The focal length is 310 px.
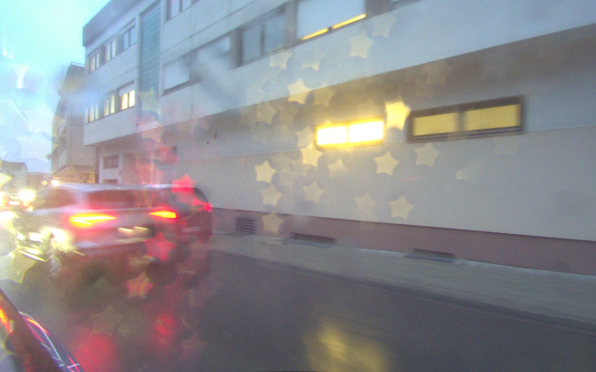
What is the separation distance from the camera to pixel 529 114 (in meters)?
5.62

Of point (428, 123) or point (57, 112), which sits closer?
point (428, 123)

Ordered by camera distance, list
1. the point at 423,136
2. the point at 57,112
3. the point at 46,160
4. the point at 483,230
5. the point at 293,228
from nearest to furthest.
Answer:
the point at 483,230, the point at 423,136, the point at 293,228, the point at 57,112, the point at 46,160

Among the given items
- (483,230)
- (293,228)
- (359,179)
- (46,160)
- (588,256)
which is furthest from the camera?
(46,160)

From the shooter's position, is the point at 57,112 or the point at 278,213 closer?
the point at 278,213

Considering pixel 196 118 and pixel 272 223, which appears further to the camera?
pixel 196 118

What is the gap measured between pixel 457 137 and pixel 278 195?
512 centimetres

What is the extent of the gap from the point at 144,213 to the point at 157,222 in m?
0.26

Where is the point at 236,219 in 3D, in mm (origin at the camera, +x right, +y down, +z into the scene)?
(-1978, 1151, 10769)

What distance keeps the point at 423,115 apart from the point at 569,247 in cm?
350

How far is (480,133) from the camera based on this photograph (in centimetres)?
611

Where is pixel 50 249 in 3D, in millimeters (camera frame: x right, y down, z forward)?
(-3930, 1009, 5018)

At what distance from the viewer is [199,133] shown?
491 inches

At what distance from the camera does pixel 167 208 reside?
5.05 meters

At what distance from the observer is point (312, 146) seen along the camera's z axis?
28.8 feet

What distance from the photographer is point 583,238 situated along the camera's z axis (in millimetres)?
5070

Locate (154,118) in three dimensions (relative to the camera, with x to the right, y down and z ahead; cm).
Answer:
(-594, -275, 1320)

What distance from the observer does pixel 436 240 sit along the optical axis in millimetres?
6542

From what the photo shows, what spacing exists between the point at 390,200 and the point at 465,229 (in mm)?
1643

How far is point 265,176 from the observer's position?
993 centimetres

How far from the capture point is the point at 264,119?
10084mm

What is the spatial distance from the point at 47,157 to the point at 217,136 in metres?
46.2

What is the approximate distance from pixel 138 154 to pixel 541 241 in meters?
17.2
